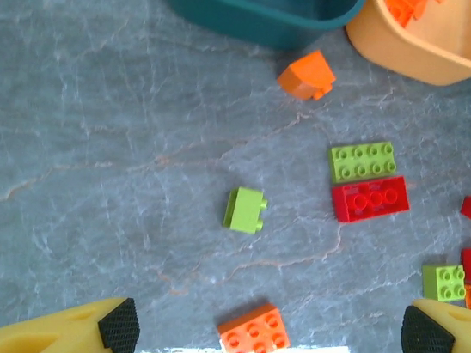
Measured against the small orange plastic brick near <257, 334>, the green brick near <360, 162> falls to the right in the image.
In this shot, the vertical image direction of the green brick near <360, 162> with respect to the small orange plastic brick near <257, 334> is up.
